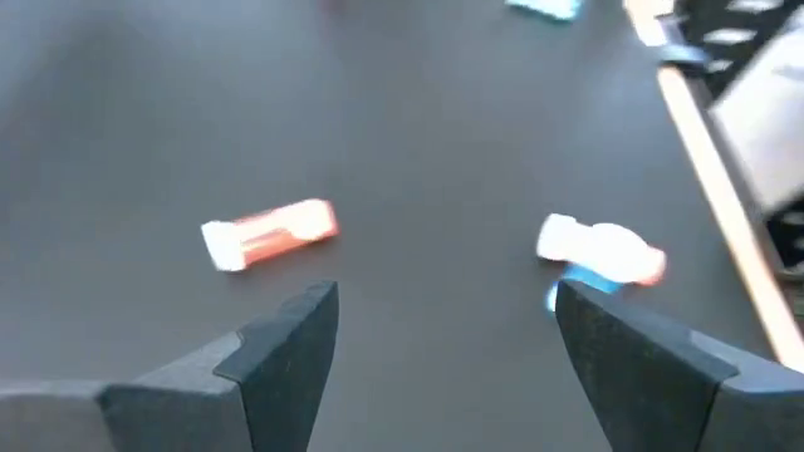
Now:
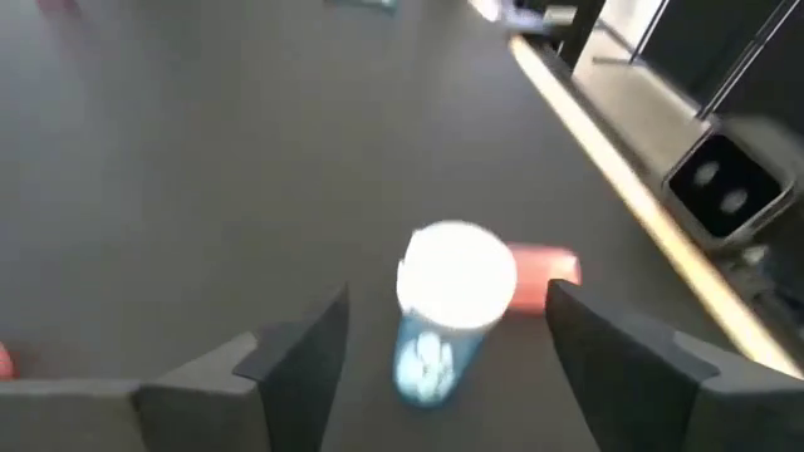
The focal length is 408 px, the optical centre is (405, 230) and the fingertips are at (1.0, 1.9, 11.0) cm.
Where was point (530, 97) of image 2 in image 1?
[664, 123]
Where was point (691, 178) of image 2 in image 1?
[781, 217]
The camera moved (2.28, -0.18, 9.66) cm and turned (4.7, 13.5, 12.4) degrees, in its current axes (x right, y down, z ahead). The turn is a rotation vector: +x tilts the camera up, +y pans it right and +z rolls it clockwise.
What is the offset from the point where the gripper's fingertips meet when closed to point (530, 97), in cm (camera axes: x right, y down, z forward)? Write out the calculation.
Match in image 1: (664, 123)
Lens distortion: small
Corrected for the turn = (664, 123) rotated by (-4.7, -13.5, -12.4) degrees = (521, 130)
Parallax in y = 130 - 97 = 33 px
Pixels from centre = 130 - 230 = -100 px
Depth = (focal length × move down - pixels from centre × move ahead) / parallax = (408 × (-0.18) - (-100) × 9.66) / 33 = (-73.44 - (-966)) / 33 = 892.56 / 33 = 27.0 cm
Right of the camera = (x - centre x) × depth / focal length = (530 - 405) × 27.0 / 408 = 8.3 cm
Down from the camera = (y - centre y) × depth / focal length = (97 - 230) × 27.0 / 408 = -8.8 cm
From the fingertips = (right, down, depth) - fingertips = (8.3, -8.8, 27.0) - (1.0, 1.9, 11.0) = (7.3, -10.7, 16.0) cm
Between the fingers? no
